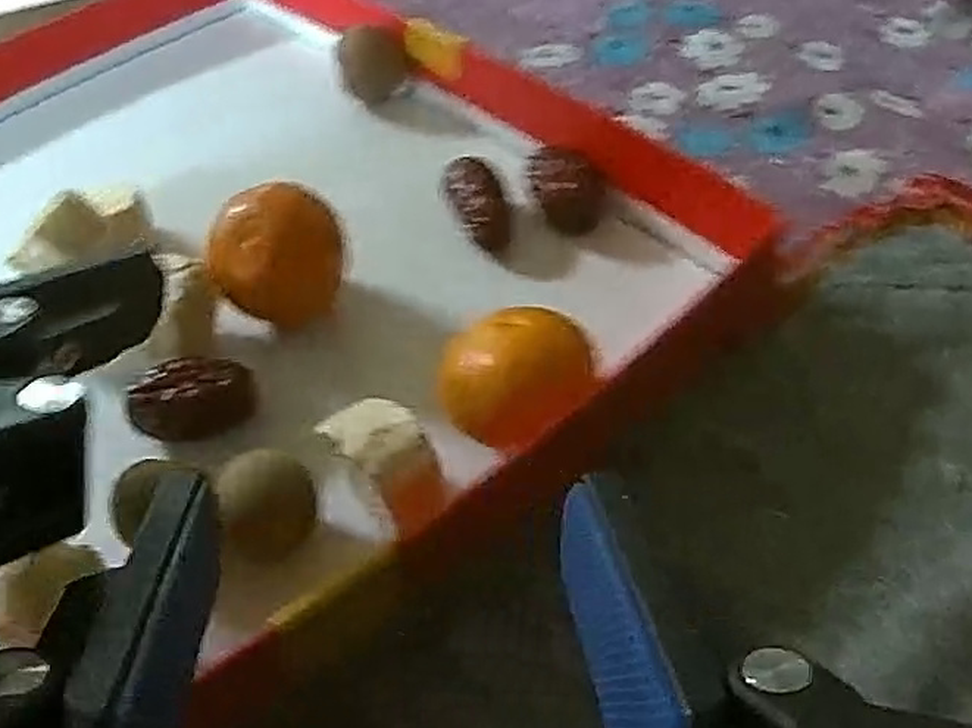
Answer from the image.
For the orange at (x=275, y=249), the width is 3.3cm.
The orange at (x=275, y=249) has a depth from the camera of 20.6cm.
